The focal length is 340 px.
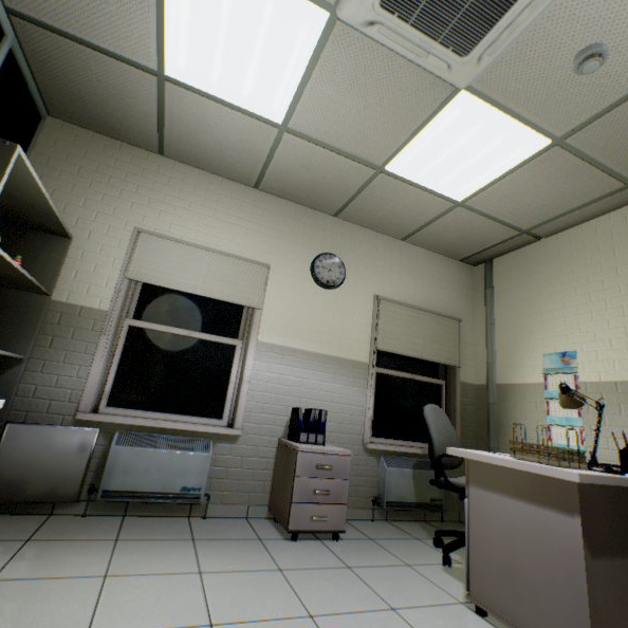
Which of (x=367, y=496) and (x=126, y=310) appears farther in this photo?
(x=367, y=496)

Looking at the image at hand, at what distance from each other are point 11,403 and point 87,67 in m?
2.60

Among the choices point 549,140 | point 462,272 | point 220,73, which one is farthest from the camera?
point 462,272

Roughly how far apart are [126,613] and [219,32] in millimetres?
3307

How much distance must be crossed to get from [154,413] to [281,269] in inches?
74.7

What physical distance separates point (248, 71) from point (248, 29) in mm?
294

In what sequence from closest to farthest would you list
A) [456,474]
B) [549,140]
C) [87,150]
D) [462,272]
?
[549,140] → [87,150] → [456,474] → [462,272]

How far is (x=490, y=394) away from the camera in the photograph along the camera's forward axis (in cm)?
423

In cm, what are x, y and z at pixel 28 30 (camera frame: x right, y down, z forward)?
(-202, -201, 232)

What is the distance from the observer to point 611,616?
1575 mm

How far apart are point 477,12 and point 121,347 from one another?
3521mm

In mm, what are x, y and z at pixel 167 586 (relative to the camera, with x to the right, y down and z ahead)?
(-786, 1454, 1819)

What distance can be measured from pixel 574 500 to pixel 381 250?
10.6 feet

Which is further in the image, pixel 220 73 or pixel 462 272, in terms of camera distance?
pixel 462 272

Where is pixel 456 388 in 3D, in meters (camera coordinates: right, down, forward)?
(1.80, 0.94, 4.34)

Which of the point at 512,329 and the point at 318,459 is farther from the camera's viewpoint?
the point at 512,329

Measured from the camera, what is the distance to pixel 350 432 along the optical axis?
12.0 feet

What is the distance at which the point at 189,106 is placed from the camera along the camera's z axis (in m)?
2.79

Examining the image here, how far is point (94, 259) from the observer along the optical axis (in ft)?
9.85

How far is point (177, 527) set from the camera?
8.66ft

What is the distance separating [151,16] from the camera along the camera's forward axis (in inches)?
84.5

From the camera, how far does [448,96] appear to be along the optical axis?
247cm

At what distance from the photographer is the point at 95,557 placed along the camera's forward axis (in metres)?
2.00
